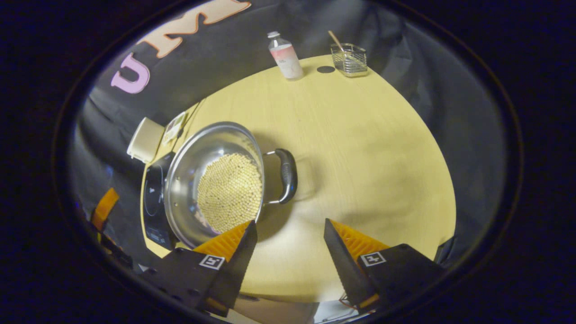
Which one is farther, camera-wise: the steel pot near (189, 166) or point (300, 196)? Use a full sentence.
Between the steel pot near (189, 166) and point (300, 196), the greater distance from the camera belongs to the steel pot near (189, 166).
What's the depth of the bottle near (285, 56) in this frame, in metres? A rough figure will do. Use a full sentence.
Relative to the camera, the bottle near (285, 56) sits at a depth of 0.26 metres.
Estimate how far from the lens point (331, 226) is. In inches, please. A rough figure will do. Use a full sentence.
From the viewpoint of this photo, point (331, 226) is 5 inches away.
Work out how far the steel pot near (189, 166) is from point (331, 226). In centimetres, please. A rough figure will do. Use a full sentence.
In the real scene, the steel pot near (189, 166) and point (331, 226) are separated by 33 centimetres, point to point.
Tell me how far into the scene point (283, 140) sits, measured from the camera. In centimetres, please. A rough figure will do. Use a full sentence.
From where the picture was taken, point (283, 140) is about 28 centimetres away.
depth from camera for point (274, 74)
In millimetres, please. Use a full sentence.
Relative to the camera, point (274, 74) sits at a depth of 396 millimetres.
